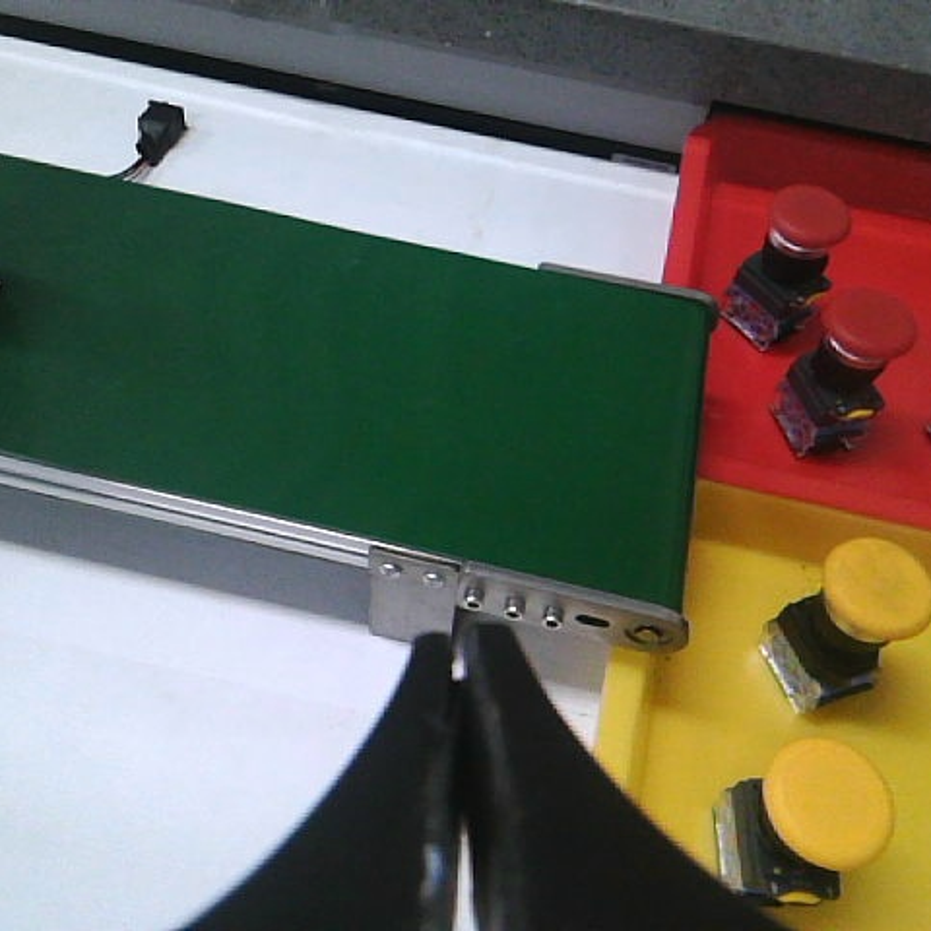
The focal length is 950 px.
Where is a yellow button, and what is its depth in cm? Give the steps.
Location: (827, 796)
Opposite edges: (803, 855), (855, 751)
Apparent span = sqrt((855 - 803)^2 + (855 - 751)^2) = 116 px
Actual span: about 3.5 cm
Distance from the camera = focal length * actual span / apparent span = 950 * 3.5 / 116 = 28.7 cm
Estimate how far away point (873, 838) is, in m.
0.277
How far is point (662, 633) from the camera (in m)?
0.328
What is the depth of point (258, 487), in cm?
34.2
